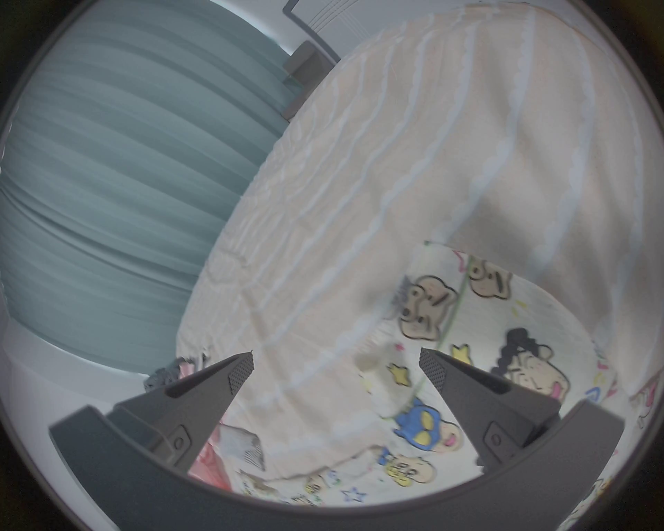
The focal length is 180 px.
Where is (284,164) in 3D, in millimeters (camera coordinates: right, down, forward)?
(-141, -302, 481)

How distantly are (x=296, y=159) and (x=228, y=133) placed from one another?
2.506 ft

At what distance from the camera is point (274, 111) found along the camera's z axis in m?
0.865

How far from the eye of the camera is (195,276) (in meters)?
1.143

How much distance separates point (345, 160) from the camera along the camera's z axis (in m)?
0.279

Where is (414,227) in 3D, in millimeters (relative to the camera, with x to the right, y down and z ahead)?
(80, -38, 163)

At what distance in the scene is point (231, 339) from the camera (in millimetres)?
353

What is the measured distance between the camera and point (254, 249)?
0.419m

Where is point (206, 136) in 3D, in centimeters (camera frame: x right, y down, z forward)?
(-69.1, -71.7, 72.7)

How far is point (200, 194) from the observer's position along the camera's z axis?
88.1 cm

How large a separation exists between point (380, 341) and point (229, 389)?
0.123 m

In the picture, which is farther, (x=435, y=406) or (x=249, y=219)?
(x=249, y=219)

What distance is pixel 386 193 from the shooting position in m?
0.199

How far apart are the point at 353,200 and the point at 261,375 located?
0.294 m

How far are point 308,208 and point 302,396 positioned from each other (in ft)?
0.942

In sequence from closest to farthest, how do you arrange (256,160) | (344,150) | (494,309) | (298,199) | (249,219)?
(494,309), (344,150), (298,199), (249,219), (256,160)

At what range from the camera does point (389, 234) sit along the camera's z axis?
0.594 feet

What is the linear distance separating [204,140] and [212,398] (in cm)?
120.8

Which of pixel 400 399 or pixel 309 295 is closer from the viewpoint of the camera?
pixel 400 399

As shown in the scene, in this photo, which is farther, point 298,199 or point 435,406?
point 298,199

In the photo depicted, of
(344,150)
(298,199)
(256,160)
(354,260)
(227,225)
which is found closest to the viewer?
(354,260)

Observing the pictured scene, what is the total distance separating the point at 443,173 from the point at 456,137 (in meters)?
0.053

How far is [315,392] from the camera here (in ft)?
0.570
